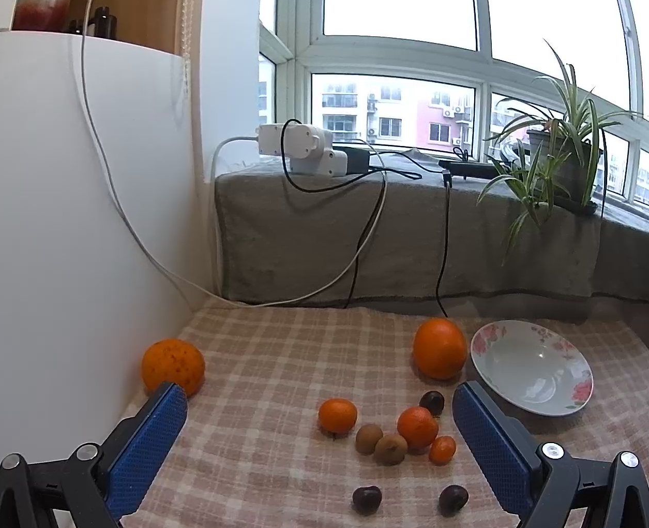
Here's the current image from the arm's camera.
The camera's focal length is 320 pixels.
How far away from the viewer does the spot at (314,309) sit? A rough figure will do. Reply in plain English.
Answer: In camera coordinates, the spot at (314,309) has a depth of 48 cm.
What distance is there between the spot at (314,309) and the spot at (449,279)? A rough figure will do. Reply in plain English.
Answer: Going straight from the spot at (314,309) to the spot at (449,279) covers 22 cm.
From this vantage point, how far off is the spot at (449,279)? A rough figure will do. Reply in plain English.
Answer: Looking through the camera, the spot at (449,279) is about 47 cm away.
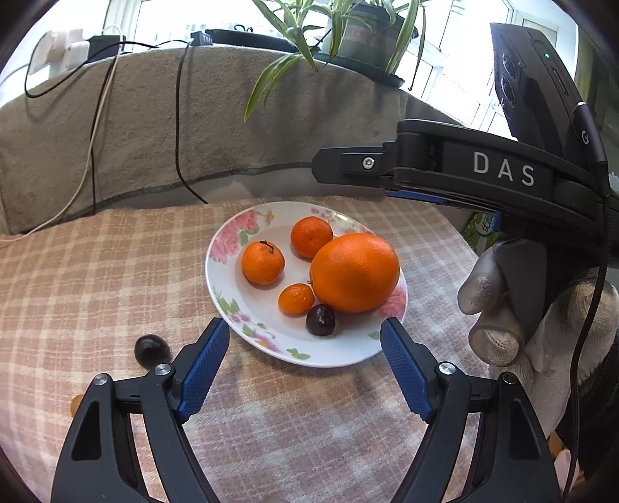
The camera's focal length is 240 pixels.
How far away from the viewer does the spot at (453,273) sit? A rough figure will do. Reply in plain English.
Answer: In camera coordinates, the spot at (453,273) has a depth of 30 cm.
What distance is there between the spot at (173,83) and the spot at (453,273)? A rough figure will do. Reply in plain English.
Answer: Going straight from the spot at (173,83) to the spot at (453,273) covers 43 cm.
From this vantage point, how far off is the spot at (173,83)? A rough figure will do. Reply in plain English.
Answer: Looking through the camera, the spot at (173,83) is about 17 cm away.
